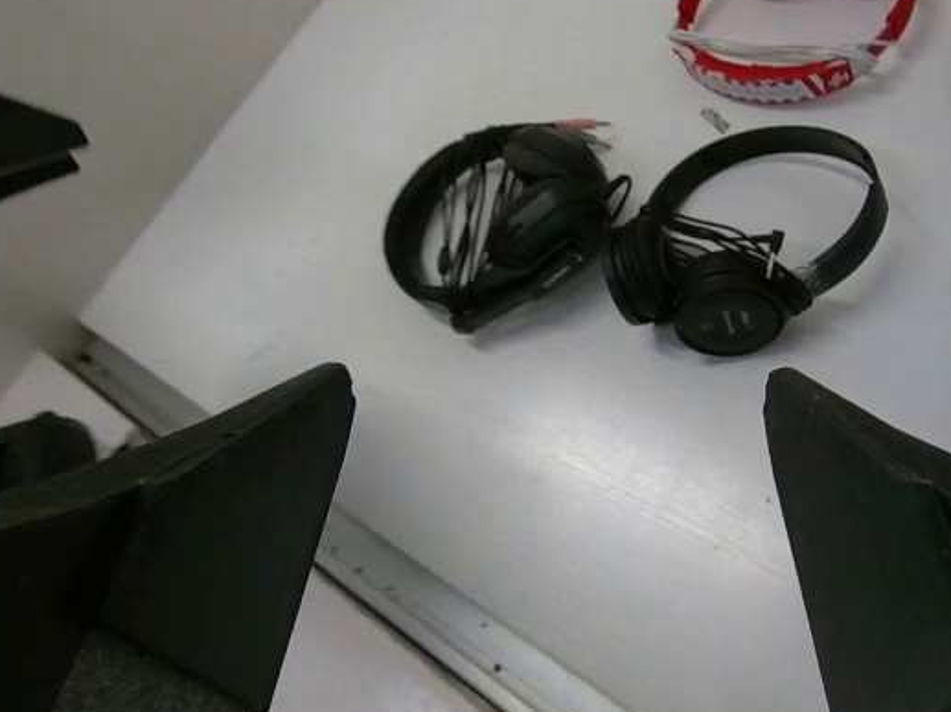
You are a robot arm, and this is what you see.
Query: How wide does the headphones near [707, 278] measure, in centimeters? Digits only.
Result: 17.6
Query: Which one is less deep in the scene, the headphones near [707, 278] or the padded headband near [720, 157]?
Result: headphones
